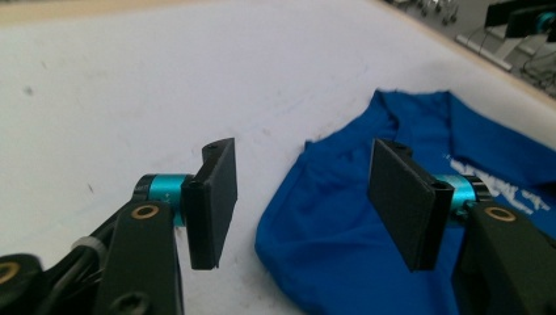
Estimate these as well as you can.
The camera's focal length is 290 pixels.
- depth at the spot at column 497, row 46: 2491 mm
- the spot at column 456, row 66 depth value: 423 mm
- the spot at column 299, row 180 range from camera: 201 mm
